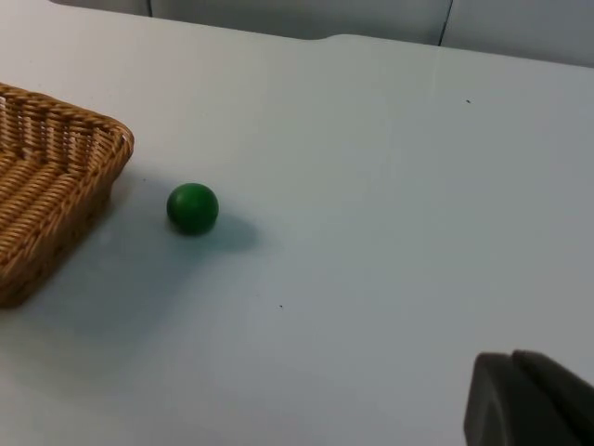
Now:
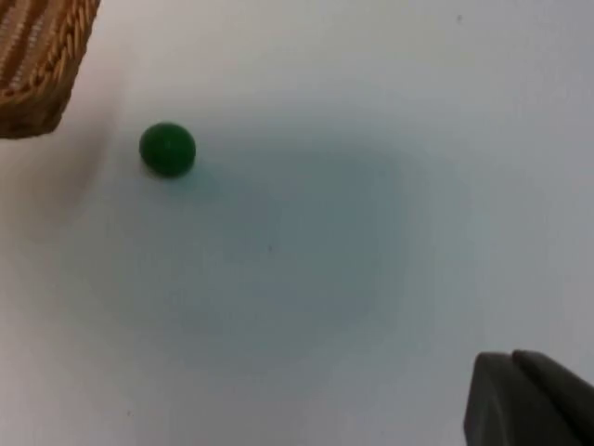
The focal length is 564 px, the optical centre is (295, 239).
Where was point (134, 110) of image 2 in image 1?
[162, 173]
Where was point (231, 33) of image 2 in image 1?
[255, 112]
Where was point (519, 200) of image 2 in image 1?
[519, 274]
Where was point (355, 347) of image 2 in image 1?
[359, 405]
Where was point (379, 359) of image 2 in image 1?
[382, 417]
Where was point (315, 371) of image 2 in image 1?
[320, 425]
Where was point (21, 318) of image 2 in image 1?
[41, 358]
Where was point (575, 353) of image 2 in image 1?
hidden
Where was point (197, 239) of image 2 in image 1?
[213, 293]
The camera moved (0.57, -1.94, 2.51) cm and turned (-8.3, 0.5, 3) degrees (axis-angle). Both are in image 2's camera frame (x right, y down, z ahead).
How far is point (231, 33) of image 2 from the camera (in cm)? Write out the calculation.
Same point in image 1: (255, 112)
Lens distortion: small
Without the rotation = (255, 112) rotated by (8.3, -0.5, -3) degrees = (239, 25)
Parallax in x = 239 − 231 = 8 px, too small to triangulate
Depth by eye ≈ 58.3 cm
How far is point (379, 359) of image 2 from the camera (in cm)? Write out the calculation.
Same point in image 1: (382, 417)
Lens distortion: small
Without the rotation = (382, 417) rotated by (8.3, -0.5, -3) degrees = (381, 326)
Parallax in y = 326 − 359 = -33 px
Pixels from centre = 326 − 239 = 87 px
Depth = (focal length × move down − pixels from centre × move ahead) ÷ parallax = (564 × (-1.94) − 87 × 2.51) ÷ (-33) = (-1094.16 − 218.37) ÷ (-33) = -1312.53 ÷ (-33) = 39.8 cm
